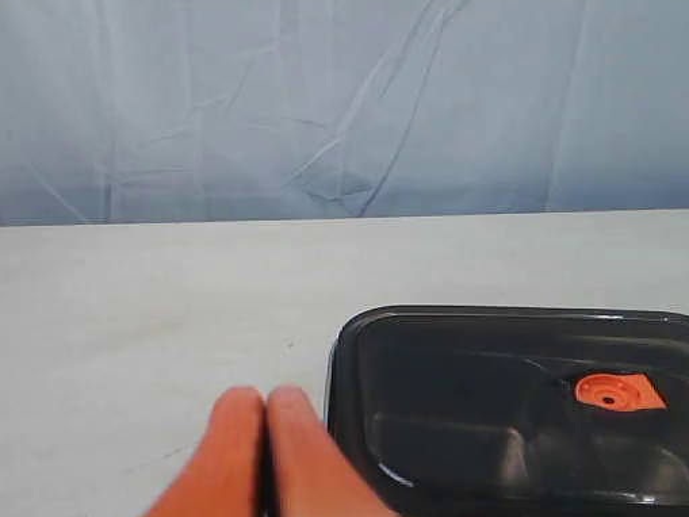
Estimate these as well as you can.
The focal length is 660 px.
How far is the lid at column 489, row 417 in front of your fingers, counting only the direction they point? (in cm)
Around 17.4 cm

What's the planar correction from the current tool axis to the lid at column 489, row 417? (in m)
Right 0.110 m, down 0.111 m

